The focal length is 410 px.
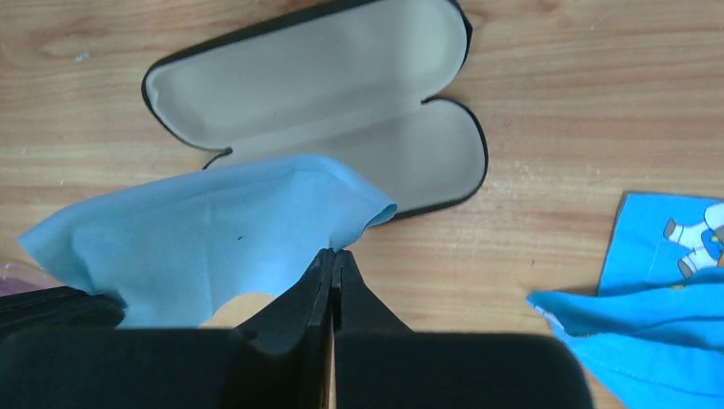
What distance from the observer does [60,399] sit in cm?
2.9

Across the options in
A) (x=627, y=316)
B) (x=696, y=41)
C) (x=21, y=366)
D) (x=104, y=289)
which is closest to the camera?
(x=21, y=366)

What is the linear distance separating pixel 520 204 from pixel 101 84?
25.7cm

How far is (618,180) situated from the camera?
0.23 m

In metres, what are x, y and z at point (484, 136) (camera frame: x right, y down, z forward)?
(0.067, -0.037, 0.226)

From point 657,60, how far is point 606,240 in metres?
0.10

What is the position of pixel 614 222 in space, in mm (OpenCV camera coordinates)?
(142, 10, 232)

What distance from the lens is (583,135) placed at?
22.0cm

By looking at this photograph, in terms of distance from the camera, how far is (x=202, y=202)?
13.5 centimetres

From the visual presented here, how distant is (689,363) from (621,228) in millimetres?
83

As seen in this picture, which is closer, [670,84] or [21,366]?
[21,366]

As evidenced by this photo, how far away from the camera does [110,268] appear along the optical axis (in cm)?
12.0

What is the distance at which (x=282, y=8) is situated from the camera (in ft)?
0.71

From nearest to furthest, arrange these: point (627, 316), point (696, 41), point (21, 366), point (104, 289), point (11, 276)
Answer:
1. point (21, 366)
2. point (104, 289)
3. point (696, 41)
4. point (627, 316)
5. point (11, 276)

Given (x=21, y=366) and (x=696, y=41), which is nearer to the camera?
(x=21, y=366)

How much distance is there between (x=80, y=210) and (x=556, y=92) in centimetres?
21.7

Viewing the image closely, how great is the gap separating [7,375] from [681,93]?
0.27 meters

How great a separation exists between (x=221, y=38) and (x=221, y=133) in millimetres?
67

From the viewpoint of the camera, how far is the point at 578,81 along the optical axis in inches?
8.37

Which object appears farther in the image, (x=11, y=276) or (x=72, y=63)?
(x=11, y=276)

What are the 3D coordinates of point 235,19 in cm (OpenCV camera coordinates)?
(-6.9, -10.1, 22.1)

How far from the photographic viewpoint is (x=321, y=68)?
22.4 centimetres

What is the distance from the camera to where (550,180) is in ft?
0.75
